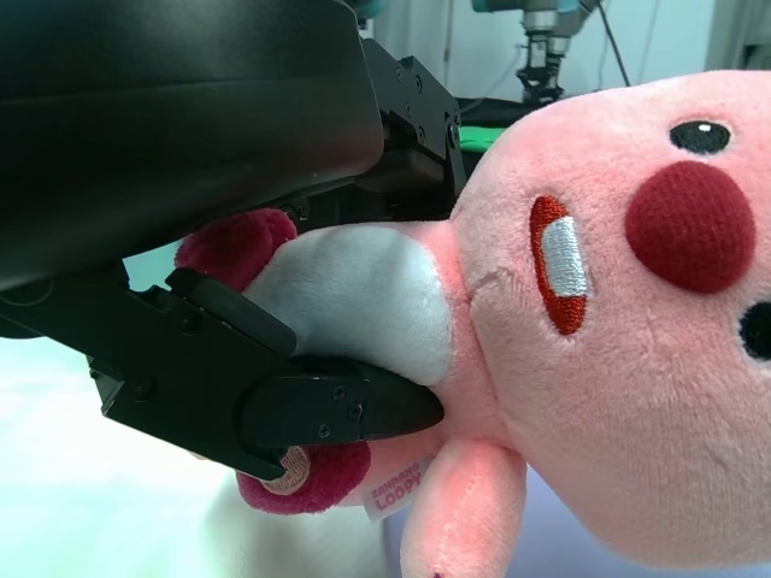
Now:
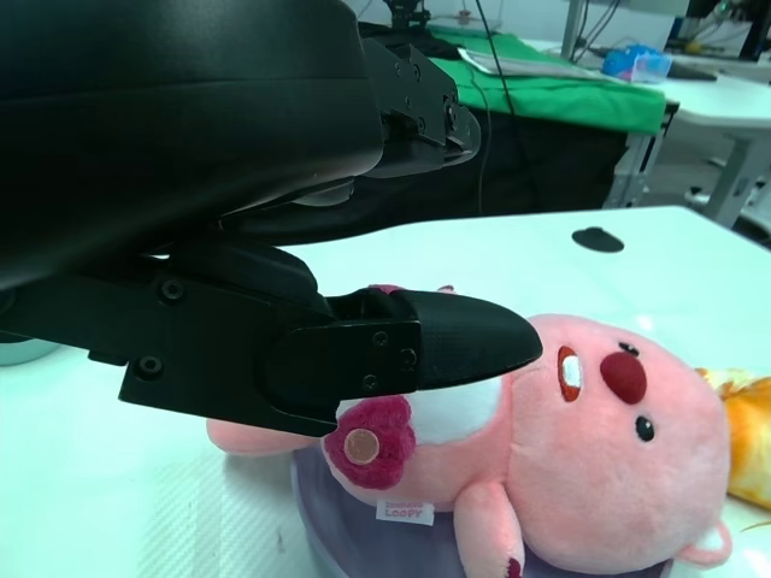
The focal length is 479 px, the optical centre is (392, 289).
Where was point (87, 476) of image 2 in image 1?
[168, 479]
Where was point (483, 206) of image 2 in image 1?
hidden
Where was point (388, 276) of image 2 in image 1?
hidden
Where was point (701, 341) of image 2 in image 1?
out of view
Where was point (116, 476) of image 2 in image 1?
[195, 484]
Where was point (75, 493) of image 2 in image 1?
[153, 494]
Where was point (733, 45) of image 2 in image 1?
out of view
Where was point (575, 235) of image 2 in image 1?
hidden
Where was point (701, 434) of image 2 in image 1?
out of view
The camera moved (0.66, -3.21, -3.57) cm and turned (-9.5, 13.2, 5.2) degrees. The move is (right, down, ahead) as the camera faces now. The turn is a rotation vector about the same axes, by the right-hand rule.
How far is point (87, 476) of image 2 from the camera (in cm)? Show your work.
Same point in image 1: (168, 479)
Lens distortion: small
Without the rotation = (168, 479) rotated by (9.5, -13.2, -5.2) degrees = (51, 438)
Disparity in y = 438 − 476 = -38 px
Pixels from centre = 438 − 289 = 149 px
Depth = (focal length × move down − pixels from centre × move ahead) ÷ disparity = (479 × (-3.21) − 149 × (-3.57)) ÷ (-38) = (-1537.59 − (-531.93)) ÷ (-38) = -1005.66 ÷ (-38) = 26.5 cm
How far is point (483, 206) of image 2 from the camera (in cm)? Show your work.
Same point in image 1: hidden, so can't triangulate
Depth by eye ≈ 89.0 cm
